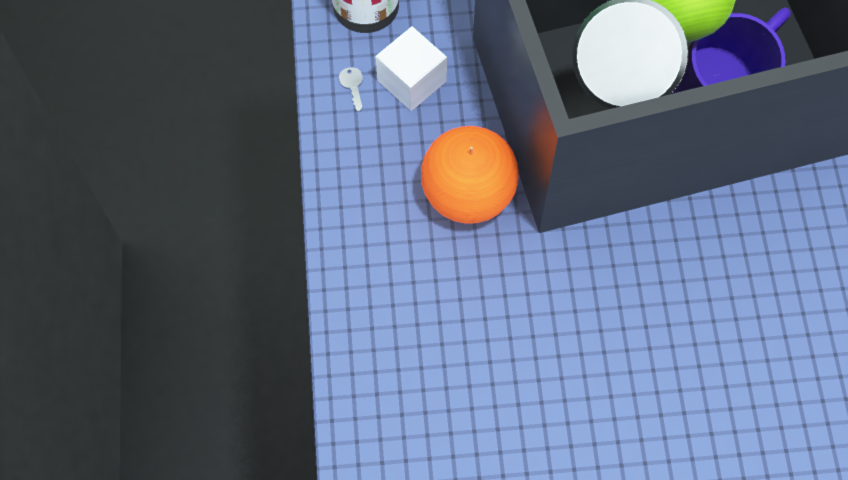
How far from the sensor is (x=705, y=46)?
107.1 cm

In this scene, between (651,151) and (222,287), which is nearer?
(651,151)

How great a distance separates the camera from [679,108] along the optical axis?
2.958 ft

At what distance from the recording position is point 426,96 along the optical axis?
3.592ft

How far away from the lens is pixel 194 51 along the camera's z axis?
197.0 centimetres

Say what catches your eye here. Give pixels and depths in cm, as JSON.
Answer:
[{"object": "key", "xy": [352, 84], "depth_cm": 110.2}, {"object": "can", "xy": [629, 53], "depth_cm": 92.2}]

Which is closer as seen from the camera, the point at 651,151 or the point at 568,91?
the point at 651,151

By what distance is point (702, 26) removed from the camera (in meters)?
0.950

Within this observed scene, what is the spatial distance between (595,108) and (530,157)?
0.392ft

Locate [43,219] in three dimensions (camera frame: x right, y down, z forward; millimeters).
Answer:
(-437, -24, 1426)

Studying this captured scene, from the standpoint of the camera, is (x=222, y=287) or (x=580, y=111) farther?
(x=222, y=287)

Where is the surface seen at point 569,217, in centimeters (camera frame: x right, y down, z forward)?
(12.1, -1.9, 103.3)

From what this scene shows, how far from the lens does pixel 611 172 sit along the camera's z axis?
973 millimetres

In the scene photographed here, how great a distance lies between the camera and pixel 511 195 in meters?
1.014

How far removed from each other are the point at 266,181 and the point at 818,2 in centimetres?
99.7

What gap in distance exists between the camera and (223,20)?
199.3 cm

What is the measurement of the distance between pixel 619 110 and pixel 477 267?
0.203 m

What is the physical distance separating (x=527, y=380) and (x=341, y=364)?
5.91 inches
